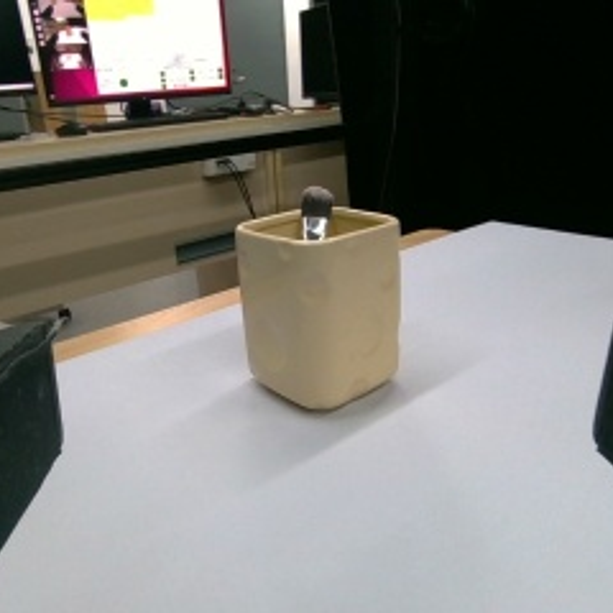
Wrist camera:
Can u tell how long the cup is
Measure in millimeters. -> 147mm
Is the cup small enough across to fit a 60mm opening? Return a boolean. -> false
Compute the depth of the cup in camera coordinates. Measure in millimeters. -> 309mm
